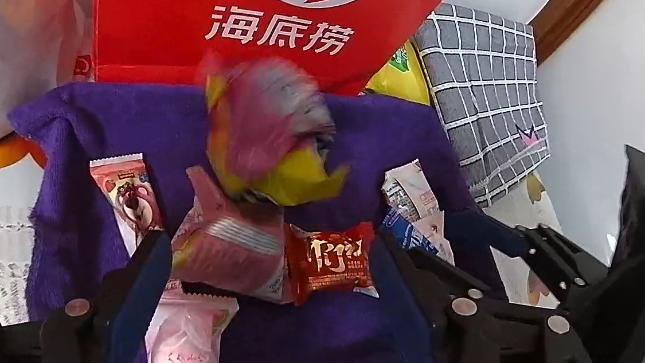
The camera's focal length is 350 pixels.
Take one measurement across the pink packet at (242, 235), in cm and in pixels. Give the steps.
Actual size ≈ 5.5 cm
Opposite edges: (182, 221), (284, 245)
Size in the image = √((284 − 182)² + (245 − 221)²) = 105 px
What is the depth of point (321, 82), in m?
0.267
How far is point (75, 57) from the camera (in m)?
0.223
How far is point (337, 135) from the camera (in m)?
0.297
